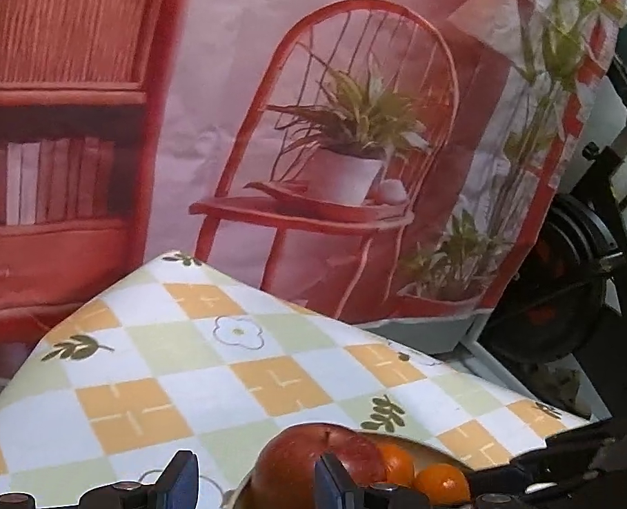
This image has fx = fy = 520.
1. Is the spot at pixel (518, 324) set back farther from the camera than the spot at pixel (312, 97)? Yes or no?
yes
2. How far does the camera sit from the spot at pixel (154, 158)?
609 millimeters
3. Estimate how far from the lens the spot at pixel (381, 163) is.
850 millimeters
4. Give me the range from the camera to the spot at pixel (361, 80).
741 millimeters
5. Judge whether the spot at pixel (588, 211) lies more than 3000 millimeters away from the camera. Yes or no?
no
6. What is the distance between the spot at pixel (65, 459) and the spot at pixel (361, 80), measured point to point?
660 millimeters
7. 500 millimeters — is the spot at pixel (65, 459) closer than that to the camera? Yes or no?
yes
